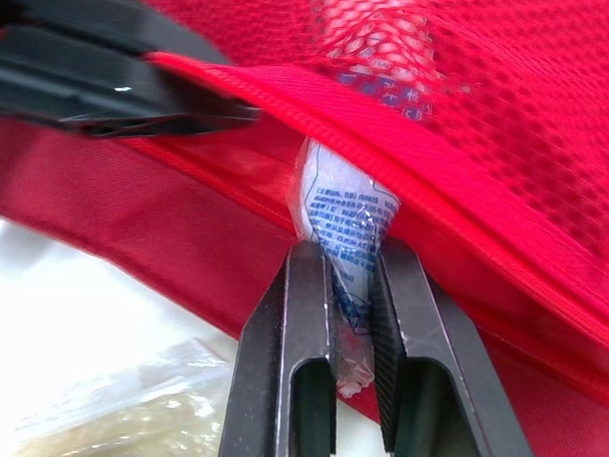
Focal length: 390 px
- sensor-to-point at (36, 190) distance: 13cm
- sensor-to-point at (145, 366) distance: 11cm
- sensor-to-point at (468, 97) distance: 10cm
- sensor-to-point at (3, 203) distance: 13cm
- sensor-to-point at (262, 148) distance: 12cm
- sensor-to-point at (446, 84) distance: 10cm
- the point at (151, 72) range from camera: 8cm
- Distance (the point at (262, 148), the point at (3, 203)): 9cm
